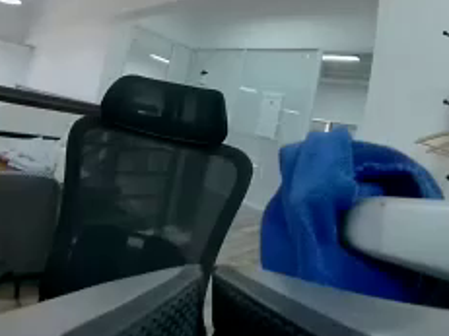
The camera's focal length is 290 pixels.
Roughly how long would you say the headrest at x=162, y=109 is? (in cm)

34.6 centimeters

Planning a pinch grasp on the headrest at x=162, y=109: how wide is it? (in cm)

16.4 centimeters

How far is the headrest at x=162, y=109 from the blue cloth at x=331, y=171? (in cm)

73.6 centimeters

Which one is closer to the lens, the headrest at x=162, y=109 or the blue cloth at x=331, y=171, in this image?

the blue cloth

